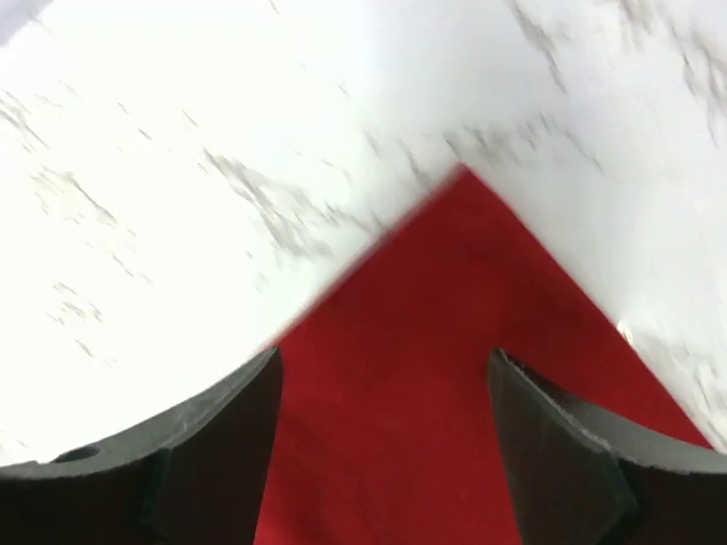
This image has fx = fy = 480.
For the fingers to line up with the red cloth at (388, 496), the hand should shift 0.001m right.
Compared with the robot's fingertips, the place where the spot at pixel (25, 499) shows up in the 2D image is lower.
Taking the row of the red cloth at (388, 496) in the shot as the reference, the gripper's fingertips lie above it.
